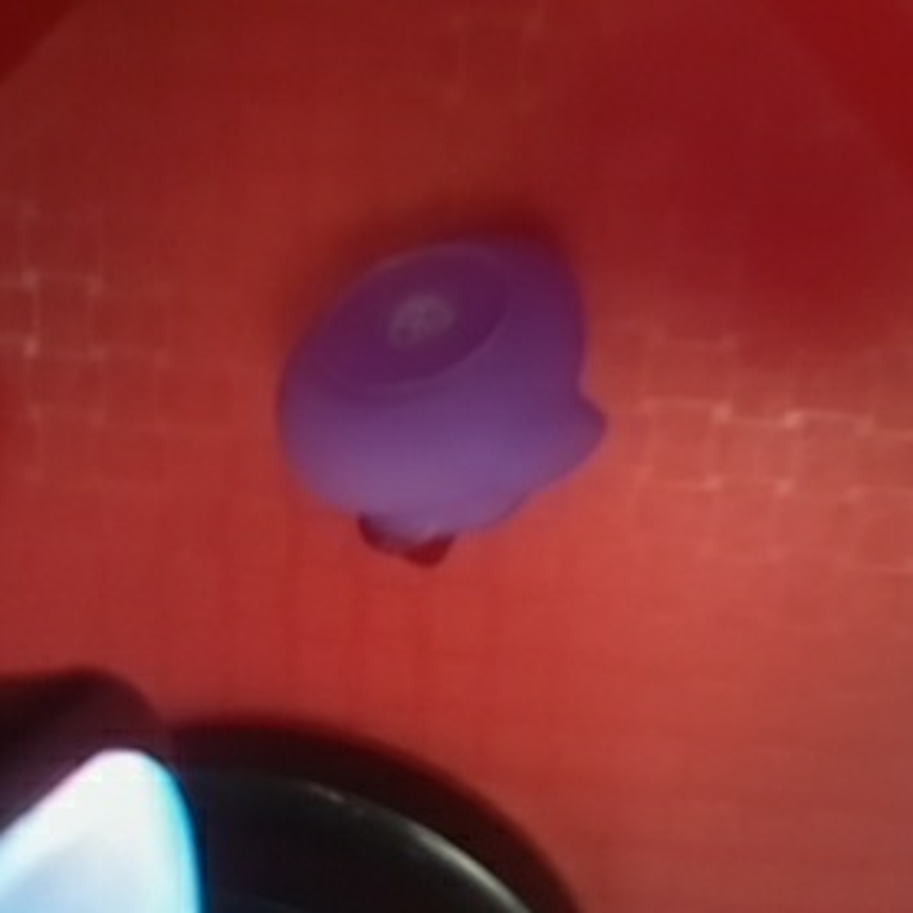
The picture puts the toy at a depth of four inches.
